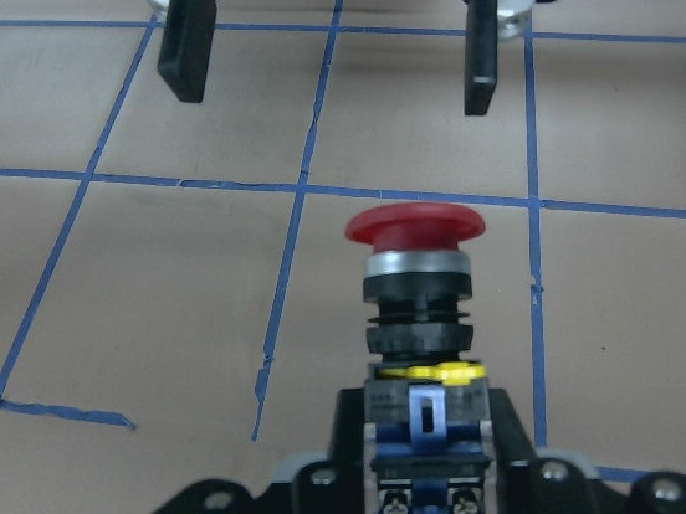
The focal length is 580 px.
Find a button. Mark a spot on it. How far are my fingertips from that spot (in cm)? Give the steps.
Where the fingertips would meet: at (420, 424), depth ≈ 16.0 cm
Button: at (415, 227), depth ≈ 14.4 cm
Forward = object depth - fingertip depth = 14.4 - 16.0 = -1.6 cm
Right of the fingertips ≈ -0.3 cm
Down from the fingertips ≈ -5.5 cm
Total distance = √(forward² + right² + down²) = √((-1.6)² + (-0.3)² + (-5.5)²) = 5.7 cm
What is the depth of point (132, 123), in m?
0.665
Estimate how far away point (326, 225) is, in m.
0.583
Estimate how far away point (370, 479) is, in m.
0.112
